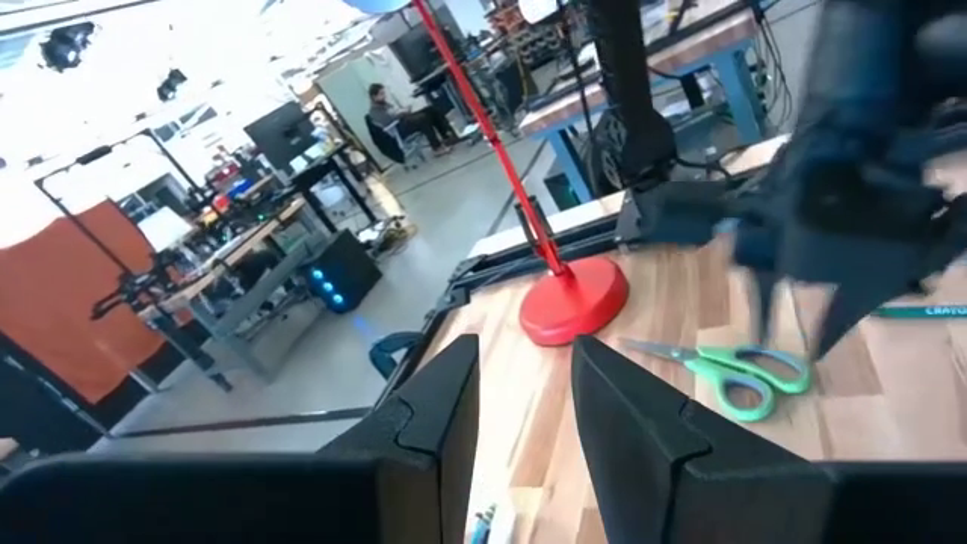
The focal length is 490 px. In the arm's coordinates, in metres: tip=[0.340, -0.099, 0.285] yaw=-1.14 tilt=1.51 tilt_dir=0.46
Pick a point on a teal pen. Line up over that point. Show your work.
Teal pen: at (908, 315)
Where the gripper would land: below the image
Error right in the image: about 0.236 m
Error up in the image: about 0.260 m
Image right, in the arm's axes = (cos(yaw), sin(yaw)) = (cos(-1.14), sin(-1.14)) = (0.418, -0.909)
Image up, in the arm's axes = (-sin(yaw), cos(yaw)) = (0.909, 0.418)
Move = error right * image right + error up * image up = 0.236 * (0.418, -0.909) + 0.260 * (0.909, 0.418) = (0.335, -0.106) m
New position = tip + move = (0.340, -0.099) + (0.335, -0.106) = (0.675, -0.205) m
Length of the move = sqrt(0.335^2 + (-0.106)^2) = 0.351 m
Lined up before moving (within 0.02 m)? 0.351 >= 0.02, so no
